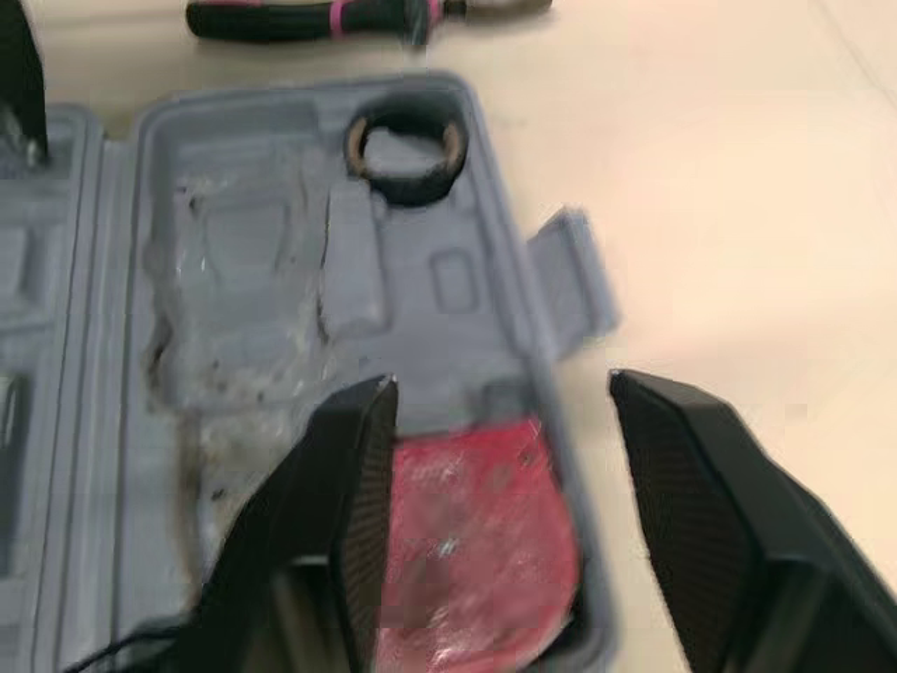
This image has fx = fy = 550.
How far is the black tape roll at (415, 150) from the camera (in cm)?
19.4
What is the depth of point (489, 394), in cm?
16.5
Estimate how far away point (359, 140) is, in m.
0.196
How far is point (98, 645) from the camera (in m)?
0.128
